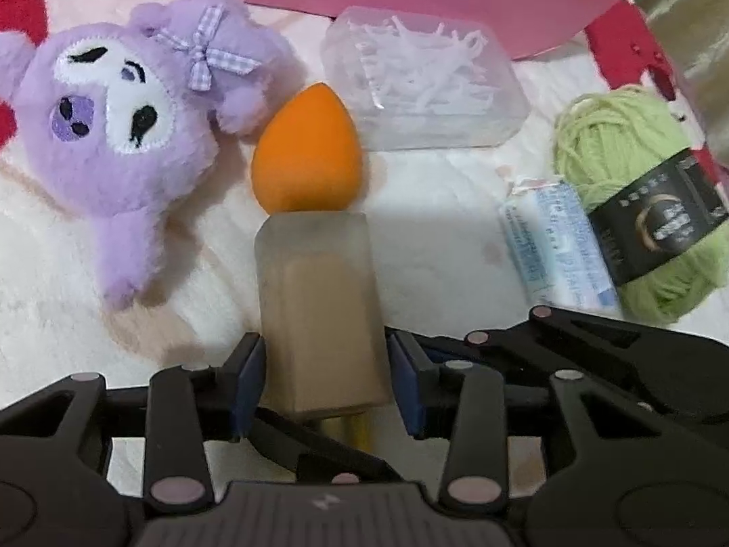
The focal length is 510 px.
Is it wrong to say that the green yarn ball sits left of the orange makeup sponge from the camera's point of view? -> yes
If this image were shown on a transparent display and viewed from its back, is the orange makeup sponge to the left or right of the purple plush? -> left
Suppose you tipped the photo onto its side so its top edge faced right. Which of the frosted beige foundation bottle located at (317,323) or the purple plush would sit nearer the right edge? -> the purple plush
Pushing the frosted beige foundation bottle located at (317,323) over toward the green yarn ball: right or left, camera view? -> right
If this photo were flipped vertically, top to bottom, would the purple plush be on the left or right side of the frosted beige foundation bottle located at (317,323)? -> left
With y measured upward from the image's bottom edge, which of the green yarn ball or the frosted beige foundation bottle located at (317,323) comes first when sorting by y descending? -> the green yarn ball
